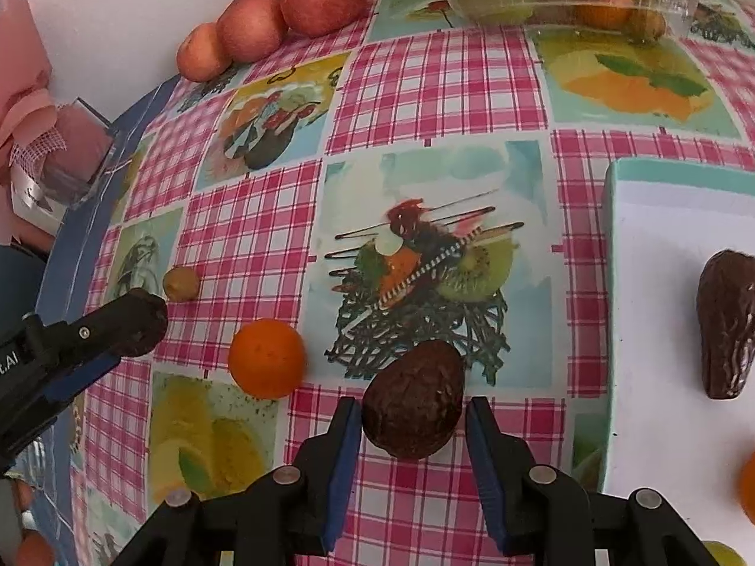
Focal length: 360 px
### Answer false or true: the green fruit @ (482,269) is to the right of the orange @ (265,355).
true

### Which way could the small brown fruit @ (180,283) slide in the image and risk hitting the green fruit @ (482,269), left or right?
right

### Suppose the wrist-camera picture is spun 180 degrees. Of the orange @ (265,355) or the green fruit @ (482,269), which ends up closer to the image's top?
the orange

